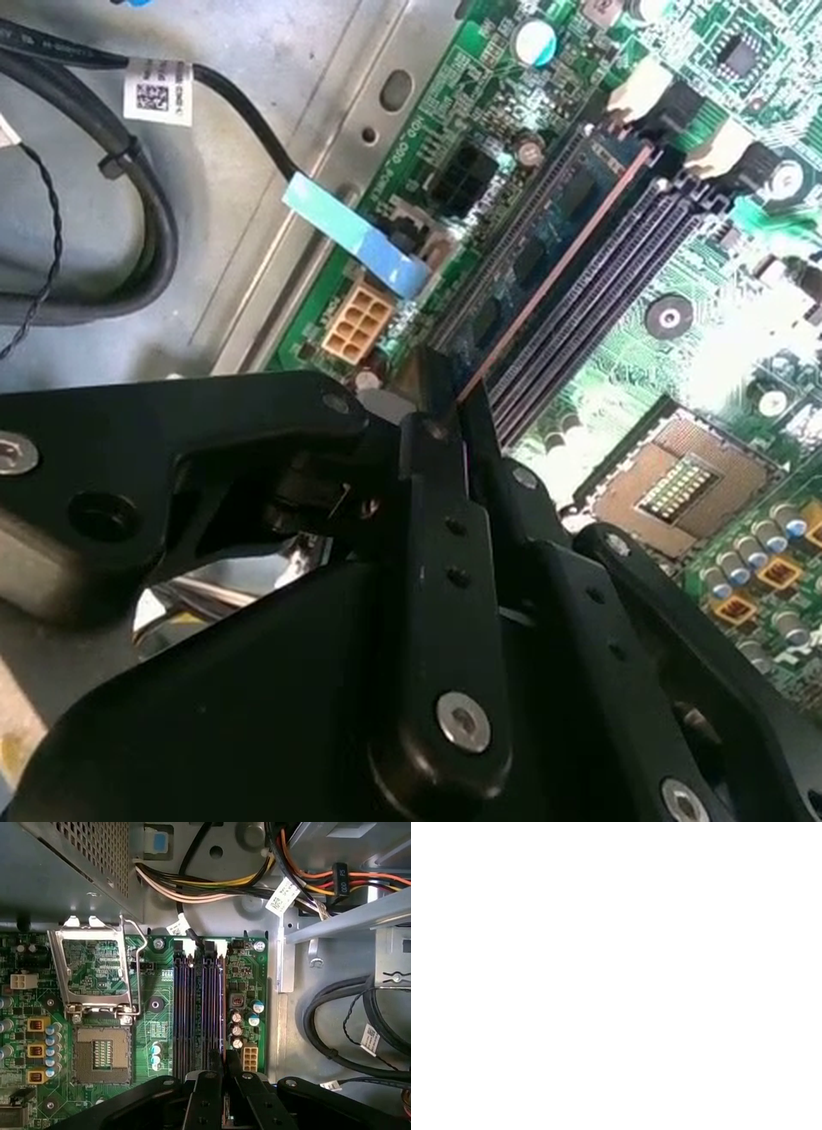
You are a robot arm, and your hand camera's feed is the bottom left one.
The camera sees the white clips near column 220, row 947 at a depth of 16.6 centimetres.
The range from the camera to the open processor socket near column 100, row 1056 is 18.2 centimetres.
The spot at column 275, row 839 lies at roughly 13.6 centimetres from the camera.
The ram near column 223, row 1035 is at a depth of 17.1 centimetres.
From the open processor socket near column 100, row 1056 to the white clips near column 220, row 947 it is 11.6 centimetres.
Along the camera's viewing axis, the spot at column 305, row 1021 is 19.6 centimetres out.
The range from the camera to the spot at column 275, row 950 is 19.2 centimetres.
